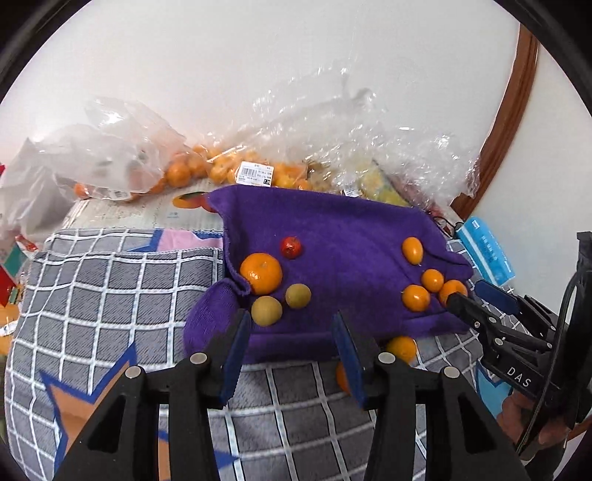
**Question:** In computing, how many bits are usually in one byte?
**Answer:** Eight

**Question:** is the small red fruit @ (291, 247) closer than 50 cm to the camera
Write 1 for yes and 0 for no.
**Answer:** 1

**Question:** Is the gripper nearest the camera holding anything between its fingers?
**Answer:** No, its fingers are open and empty

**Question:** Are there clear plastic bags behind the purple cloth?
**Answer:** Yes, there are.

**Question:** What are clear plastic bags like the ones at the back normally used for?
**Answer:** Holding and carrying food

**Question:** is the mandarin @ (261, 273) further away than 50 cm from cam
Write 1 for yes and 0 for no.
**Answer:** 0

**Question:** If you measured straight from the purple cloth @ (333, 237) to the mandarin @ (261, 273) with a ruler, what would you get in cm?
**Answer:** Measured point to point, the purple cloth @ (333, 237) and the mandarin @ (261, 273) are 13.6 cm apart.

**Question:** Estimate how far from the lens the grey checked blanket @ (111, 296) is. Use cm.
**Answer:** The grey checked blanket @ (111, 296) appears at a camera distance of 17.6 cm.

